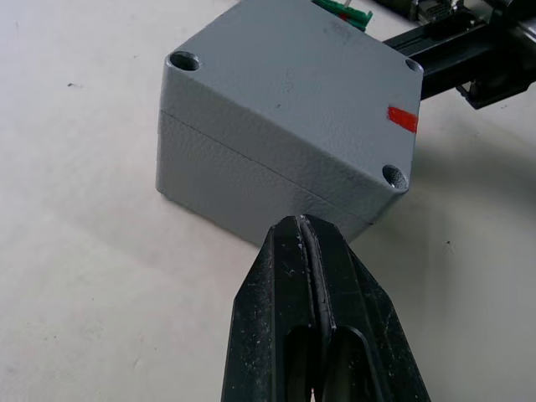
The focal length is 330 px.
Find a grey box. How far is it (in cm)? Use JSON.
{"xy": [278, 127], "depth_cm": 8.3}
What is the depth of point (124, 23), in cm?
17.3
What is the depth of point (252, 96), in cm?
8.5
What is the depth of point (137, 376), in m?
0.09
